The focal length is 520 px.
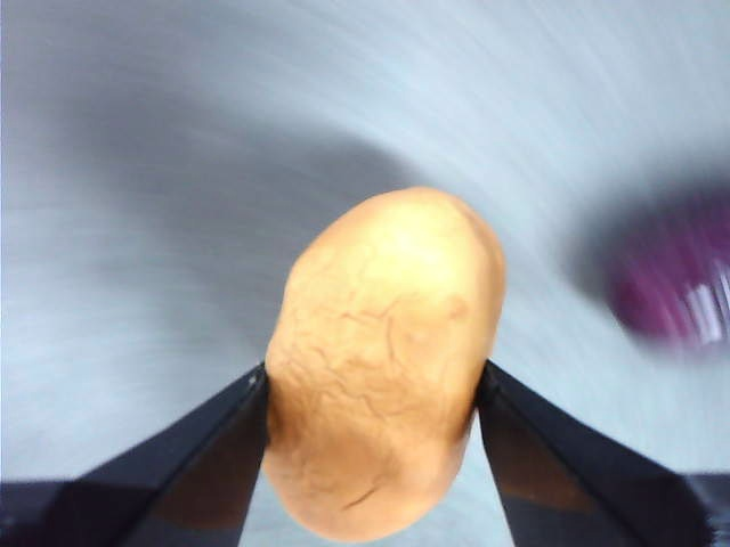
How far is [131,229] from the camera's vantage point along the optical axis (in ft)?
0.707

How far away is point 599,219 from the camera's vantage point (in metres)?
0.185

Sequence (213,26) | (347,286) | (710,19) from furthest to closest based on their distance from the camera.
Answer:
(213,26) → (710,19) → (347,286)

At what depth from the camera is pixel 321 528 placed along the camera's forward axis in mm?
118

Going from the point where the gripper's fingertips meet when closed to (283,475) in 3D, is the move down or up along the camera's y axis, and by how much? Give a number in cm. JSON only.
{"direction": "down", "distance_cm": 2.0}

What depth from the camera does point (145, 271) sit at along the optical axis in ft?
0.710

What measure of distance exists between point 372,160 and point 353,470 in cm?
12.1

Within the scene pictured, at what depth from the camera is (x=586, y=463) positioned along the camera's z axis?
0.083 m

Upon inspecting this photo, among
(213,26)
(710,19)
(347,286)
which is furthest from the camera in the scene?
(213,26)

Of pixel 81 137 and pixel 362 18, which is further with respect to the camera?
pixel 81 137

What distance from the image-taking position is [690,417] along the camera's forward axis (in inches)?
7.40

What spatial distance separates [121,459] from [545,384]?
153 millimetres

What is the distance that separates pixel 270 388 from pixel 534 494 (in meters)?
0.061

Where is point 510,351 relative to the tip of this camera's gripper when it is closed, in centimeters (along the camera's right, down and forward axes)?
(5.2, 0.2, 6.3)

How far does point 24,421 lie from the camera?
0.233 meters

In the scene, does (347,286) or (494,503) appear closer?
(347,286)

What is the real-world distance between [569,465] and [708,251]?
0.331 ft

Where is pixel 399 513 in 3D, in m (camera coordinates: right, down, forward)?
(0.006, 0.052, 0.112)

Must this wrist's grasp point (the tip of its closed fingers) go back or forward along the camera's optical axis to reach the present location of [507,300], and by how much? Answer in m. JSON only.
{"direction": "forward", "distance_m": 0.061}

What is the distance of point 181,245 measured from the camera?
213mm

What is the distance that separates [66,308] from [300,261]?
153mm

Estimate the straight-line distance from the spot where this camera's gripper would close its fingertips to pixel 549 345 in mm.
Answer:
89

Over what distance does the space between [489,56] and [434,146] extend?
36 millimetres

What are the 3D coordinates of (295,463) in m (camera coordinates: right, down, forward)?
(-0.017, 0.042, 0.116)

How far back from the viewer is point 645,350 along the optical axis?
0.188 meters

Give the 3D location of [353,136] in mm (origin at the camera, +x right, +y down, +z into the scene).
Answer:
(-8, -52, 197)
